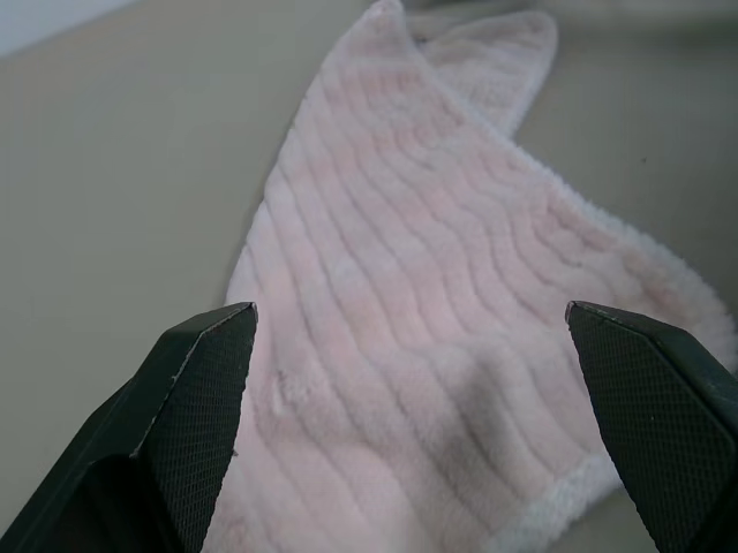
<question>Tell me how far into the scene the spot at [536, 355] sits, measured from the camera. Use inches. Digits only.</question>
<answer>5.6</answer>
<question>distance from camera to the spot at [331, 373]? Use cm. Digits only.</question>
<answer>14.2</answer>
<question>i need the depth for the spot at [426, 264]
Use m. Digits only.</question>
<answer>0.171</answer>
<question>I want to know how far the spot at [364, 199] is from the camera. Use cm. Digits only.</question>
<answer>20.8</answer>
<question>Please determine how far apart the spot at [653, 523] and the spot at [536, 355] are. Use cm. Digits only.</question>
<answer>7.4</answer>
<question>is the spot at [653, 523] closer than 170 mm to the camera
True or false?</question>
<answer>True</answer>
